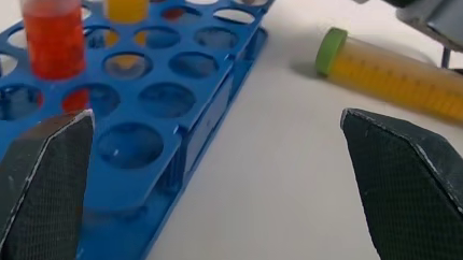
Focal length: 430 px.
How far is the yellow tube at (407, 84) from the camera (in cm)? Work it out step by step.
Actual size ≈ 3.3 cm
Endpoints: (400, 105), (417, 60)
Size in the image = √((417 - 400)² + (105 - 60)²) = 48 px
Distance = focal length · actual size / size in the image = 430 · 3.3 / 48 = 29.6 cm
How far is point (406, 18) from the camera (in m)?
0.28
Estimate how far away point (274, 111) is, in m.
0.27
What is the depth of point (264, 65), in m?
0.31
